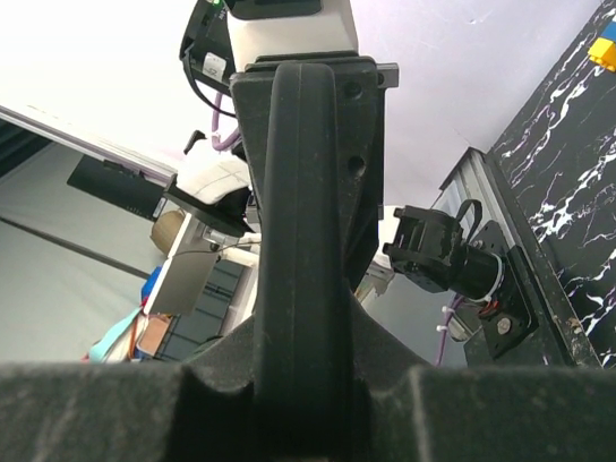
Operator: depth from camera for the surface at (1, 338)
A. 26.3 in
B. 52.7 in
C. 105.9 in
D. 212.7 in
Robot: C
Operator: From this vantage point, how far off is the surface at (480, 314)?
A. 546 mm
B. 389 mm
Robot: A
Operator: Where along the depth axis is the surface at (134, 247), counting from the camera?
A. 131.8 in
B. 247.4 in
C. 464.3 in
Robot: A
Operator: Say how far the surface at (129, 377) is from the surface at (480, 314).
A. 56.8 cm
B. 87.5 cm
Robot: A
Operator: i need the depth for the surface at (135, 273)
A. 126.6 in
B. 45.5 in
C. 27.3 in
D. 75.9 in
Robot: A
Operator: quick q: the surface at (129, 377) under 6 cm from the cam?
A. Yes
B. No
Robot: A
